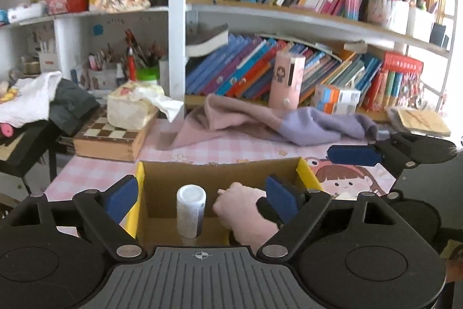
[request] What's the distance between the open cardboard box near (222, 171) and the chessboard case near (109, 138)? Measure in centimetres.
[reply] 27.9 cm.
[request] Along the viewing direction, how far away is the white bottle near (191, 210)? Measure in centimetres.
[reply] 26.5 cm.
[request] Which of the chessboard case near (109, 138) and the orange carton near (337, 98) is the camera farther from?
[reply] The orange carton.
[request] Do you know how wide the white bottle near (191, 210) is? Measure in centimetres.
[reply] 3.2 cm.
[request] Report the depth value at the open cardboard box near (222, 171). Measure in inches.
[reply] 13.3 in.
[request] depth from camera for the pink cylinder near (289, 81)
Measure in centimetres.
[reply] 61.4 cm.
